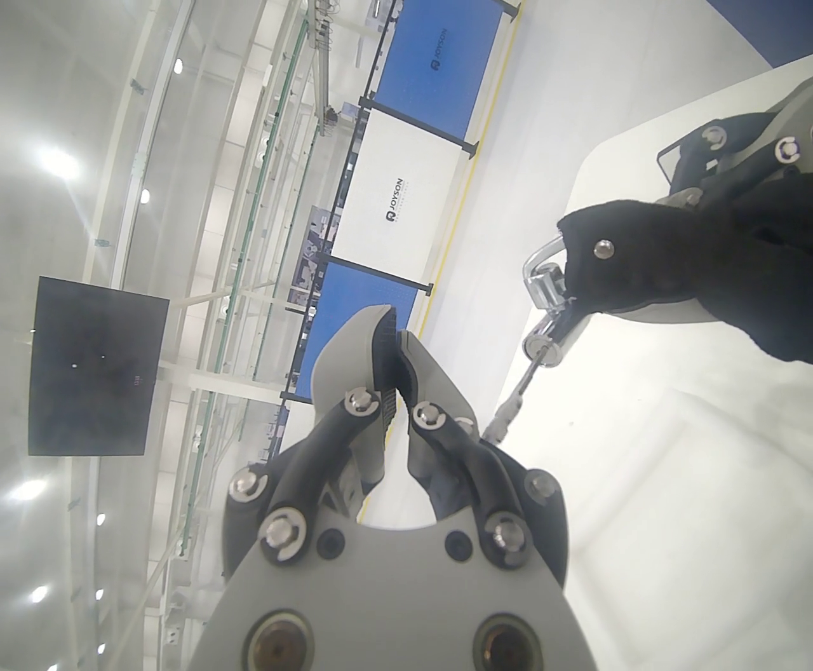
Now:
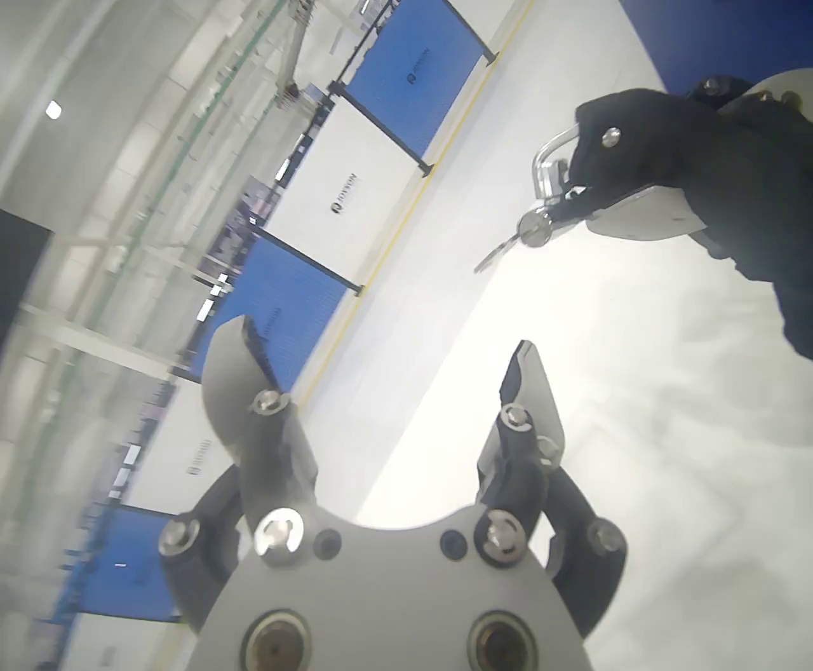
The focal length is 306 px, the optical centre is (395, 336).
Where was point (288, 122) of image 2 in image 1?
[334, 146]
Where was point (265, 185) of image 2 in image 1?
[326, 210]
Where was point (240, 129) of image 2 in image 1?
[294, 168]
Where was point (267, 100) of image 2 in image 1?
[312, 133]
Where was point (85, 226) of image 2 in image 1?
[194, 287]
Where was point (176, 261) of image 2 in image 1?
[269, 298]
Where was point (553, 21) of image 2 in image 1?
out of view
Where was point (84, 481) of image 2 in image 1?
hidden
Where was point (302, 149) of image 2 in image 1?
[350, 166]
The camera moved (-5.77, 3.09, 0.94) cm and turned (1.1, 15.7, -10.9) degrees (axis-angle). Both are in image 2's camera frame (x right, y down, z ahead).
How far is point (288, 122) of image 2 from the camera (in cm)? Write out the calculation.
Match in image 1: (334, 146)
Lens distortion: small
With the camera's turn undone = (334, 146) rotated by (-1.1, -15.7, 10.9) degrees = (282, 122)
Disparity in x = 282 − 288 = -6 px, too small to triangulate
Depth by eye ≈ 405.0 cm
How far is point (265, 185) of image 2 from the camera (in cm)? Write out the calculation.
Match in image 1: (326, 210)
Lens distortion: small
With the camera's turn undone = (326, 210) rotated by (-1.1, -15.7, 10.9) degrees = (259, 185)
Disparity in x = 259 − 265 = -6 px, too small to triangulate
Depth by eye ≈ 407.8 cm
